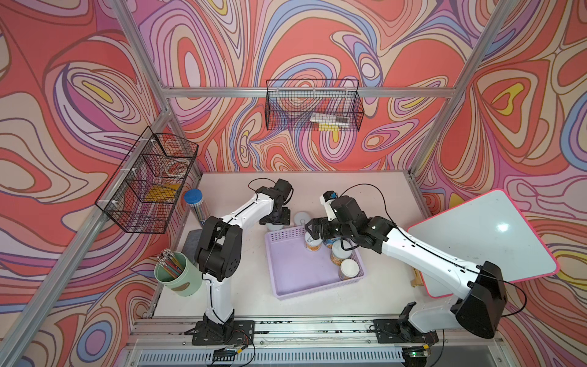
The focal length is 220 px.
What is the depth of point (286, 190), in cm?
79.7
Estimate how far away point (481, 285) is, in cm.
46.8
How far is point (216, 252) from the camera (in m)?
0.527
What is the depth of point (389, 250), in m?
0.527
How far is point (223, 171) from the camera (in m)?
1.262
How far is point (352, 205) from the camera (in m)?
0.588
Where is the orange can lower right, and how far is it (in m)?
(348, 268), 0.812 m
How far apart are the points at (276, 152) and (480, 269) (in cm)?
94.2
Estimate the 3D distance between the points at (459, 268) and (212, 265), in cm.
52.2
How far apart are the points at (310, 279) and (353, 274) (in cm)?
16.6
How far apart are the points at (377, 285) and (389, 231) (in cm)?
41.9
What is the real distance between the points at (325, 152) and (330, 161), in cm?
6.8
